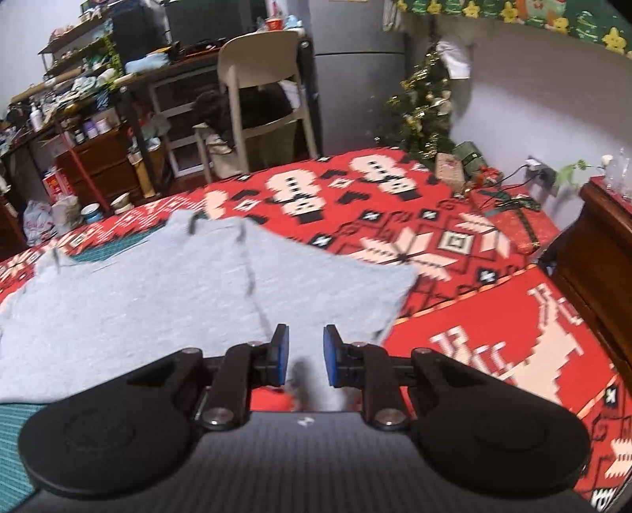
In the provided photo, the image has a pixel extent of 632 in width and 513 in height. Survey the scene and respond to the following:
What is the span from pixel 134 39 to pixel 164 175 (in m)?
0.862

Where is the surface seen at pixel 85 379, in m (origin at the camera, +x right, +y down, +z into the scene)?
(-0.189, 0.103, 0.185)

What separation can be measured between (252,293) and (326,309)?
64 mm

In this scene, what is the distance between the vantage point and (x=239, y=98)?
0.831m

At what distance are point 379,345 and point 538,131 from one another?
1083 mm

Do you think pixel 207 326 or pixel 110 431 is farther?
pixel 207 326

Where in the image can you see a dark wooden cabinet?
[600, 245]

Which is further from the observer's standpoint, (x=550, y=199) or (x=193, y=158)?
(x=193, y=158)

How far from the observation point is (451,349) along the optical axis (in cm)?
18.8

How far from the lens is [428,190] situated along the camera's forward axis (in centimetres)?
34.7

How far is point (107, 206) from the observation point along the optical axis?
1400 mm

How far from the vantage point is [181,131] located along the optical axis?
1.594 m

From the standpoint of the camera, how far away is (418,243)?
10.88 inches

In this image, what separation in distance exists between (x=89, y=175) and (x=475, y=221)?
6.146ft

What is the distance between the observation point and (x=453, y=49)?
86.0cm

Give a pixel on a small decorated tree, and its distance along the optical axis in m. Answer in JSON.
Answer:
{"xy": [427, 103], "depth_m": 1.142}

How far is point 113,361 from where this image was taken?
0.644 ft

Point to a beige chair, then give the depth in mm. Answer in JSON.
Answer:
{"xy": [257, 87], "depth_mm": 848}

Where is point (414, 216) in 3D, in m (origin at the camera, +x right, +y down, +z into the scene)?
(0.123, -0.048, 0.310)
